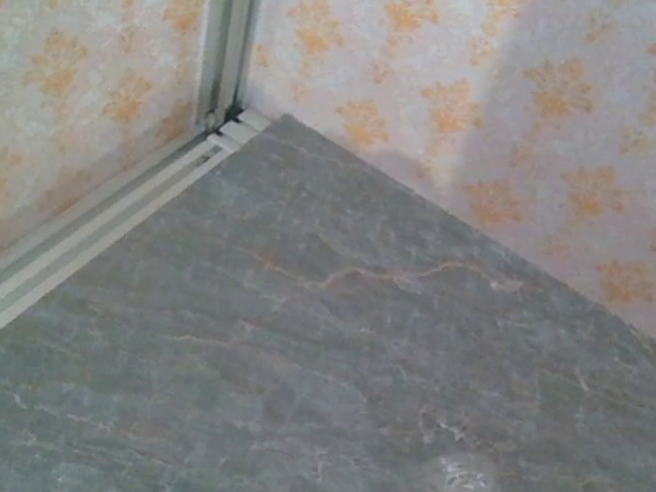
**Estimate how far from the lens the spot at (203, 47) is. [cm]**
Approx. 63.7 centimetres

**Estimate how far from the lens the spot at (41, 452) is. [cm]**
Approx. 39.5 centimetres

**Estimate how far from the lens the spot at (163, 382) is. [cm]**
Approx. 44.5 centimetres

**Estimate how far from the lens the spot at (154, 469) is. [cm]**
Approx. 40.4 centimetres

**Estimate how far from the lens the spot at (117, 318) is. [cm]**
Approx. 47.0 centimetres

